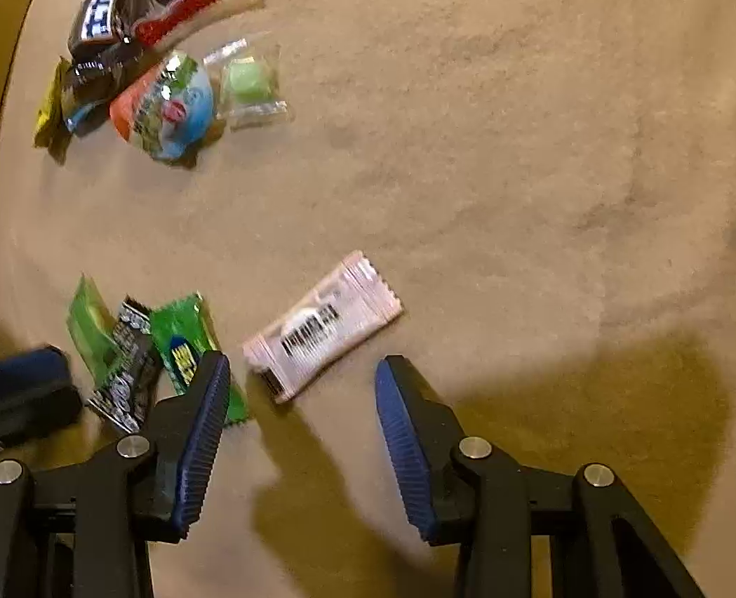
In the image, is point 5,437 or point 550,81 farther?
point 5,437

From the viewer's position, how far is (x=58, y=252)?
156 mm

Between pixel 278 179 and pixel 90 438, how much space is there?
0.14 meters

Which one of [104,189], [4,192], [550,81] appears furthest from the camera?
[4,192]

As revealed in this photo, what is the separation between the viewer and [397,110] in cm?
10.8

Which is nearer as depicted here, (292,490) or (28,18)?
(292,490)

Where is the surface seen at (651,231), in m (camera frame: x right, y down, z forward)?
(0.073, -0.014, 0.092)

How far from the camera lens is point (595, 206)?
0.10 metres

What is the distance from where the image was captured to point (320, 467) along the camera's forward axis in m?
0.13

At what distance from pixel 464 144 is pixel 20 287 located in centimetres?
21.3

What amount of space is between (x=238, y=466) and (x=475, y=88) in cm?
13.7

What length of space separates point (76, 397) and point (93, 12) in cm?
17.2

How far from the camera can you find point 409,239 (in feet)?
0.36

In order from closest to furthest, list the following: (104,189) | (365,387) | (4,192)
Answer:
(365,387), (104,189), (4,192)

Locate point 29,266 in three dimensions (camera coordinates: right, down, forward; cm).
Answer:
(-16.3, -1.2, 16.4)

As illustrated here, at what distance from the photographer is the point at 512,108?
0.10 metres

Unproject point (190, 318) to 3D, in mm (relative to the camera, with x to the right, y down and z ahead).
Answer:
(-56, 7, 130)

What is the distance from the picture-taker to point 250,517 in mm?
136

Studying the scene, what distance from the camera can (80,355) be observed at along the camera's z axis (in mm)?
153

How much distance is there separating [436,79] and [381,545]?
0.454 ft

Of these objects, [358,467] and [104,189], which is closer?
[358,467]

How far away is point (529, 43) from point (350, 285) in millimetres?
83

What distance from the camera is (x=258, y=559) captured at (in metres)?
0.14
